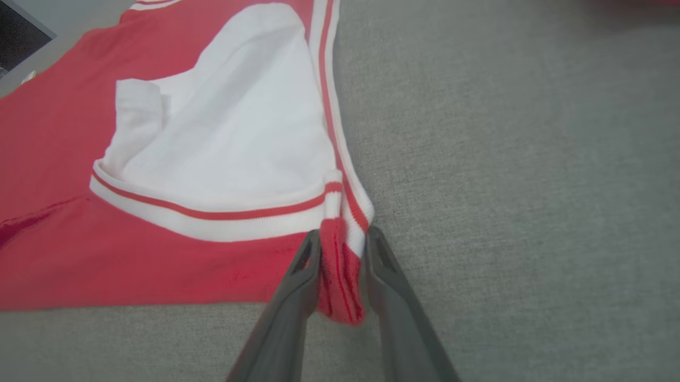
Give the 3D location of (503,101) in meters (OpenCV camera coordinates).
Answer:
(0.072, -0.048, 0.112)

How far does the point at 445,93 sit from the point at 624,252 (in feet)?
0.300

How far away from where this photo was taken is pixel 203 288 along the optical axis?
12.5 cm

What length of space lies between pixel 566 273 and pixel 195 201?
163 millimetres

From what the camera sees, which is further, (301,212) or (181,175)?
(181,175)

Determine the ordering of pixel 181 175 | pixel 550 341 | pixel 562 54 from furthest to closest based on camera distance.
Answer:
pixel 181 175 > pixel 562 54 > pixel 550 341

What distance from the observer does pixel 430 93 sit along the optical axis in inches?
4.76

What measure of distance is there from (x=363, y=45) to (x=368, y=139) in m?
0.055

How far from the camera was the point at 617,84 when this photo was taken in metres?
0.102

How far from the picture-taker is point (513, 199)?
4.01 inches

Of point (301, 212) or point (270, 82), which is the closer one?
point (301, 212)

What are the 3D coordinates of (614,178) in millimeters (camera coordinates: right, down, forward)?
(103, -13, 93)

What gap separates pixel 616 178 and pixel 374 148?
9.3cm

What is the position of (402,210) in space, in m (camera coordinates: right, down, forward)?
(0.027, -0.001, 0.112)

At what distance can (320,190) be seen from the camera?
116mm

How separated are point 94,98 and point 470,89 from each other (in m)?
0.246

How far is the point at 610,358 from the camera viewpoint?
0.082 m

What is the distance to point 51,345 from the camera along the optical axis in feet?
0.510

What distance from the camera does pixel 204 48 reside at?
0.163 metres

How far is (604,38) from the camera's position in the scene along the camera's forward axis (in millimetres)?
108

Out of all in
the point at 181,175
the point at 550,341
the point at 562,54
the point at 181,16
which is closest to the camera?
the point at 550,341

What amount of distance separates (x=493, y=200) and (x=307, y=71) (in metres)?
0.110

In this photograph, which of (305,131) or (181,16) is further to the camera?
(181,16)
